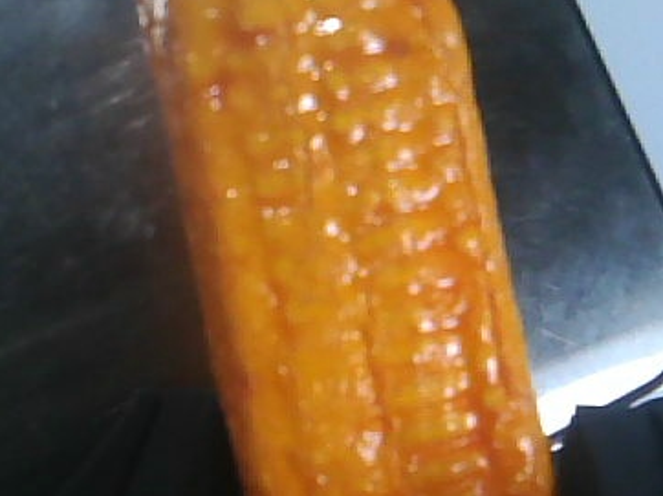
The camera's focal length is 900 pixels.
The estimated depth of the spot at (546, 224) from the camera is 165 mm.
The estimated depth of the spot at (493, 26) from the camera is 168 mm.
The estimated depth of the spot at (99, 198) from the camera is 149 mm.
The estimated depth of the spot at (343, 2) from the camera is 100 mm.
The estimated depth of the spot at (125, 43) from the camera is 153 mm.
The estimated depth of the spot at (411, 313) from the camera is 96 mm.
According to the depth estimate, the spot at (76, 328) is 145 mm from the camera.
